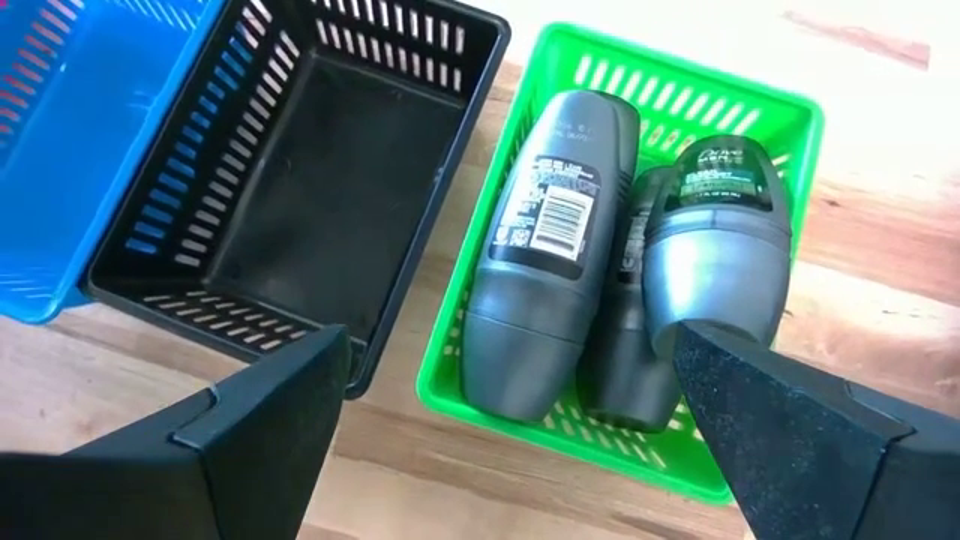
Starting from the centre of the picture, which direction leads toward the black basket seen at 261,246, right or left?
left
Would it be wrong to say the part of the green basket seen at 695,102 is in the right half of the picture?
no
